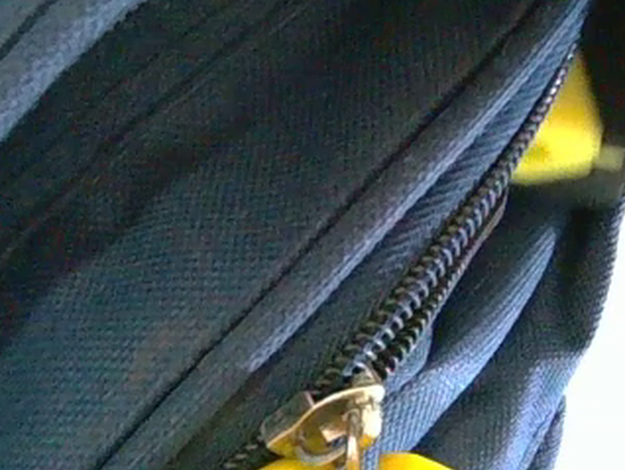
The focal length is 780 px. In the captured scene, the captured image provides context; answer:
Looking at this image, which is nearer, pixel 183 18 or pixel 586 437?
pixel 183 18

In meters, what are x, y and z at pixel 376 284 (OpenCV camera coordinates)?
(0.008, 0.006, 0.091)

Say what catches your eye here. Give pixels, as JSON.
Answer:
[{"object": "bag", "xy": [113, 191]}]

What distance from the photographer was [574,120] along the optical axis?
4.00 inches

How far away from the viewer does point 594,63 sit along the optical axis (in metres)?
0.104

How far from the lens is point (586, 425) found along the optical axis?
0.827ft

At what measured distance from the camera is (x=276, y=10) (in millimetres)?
98

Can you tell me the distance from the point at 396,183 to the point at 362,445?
3.0cm

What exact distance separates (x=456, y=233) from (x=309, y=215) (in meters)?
0.019

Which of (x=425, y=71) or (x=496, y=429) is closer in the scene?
(x=425, y=71)

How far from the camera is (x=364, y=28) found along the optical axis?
0.096m

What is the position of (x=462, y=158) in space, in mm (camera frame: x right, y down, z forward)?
(18, -9, 93)

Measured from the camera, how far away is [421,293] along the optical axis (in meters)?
0.093

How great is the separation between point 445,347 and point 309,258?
0.034m

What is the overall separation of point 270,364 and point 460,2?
4.9 cm

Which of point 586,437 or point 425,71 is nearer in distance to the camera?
point 425,71

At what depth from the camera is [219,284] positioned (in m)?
0.088

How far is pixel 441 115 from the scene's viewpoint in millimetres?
89
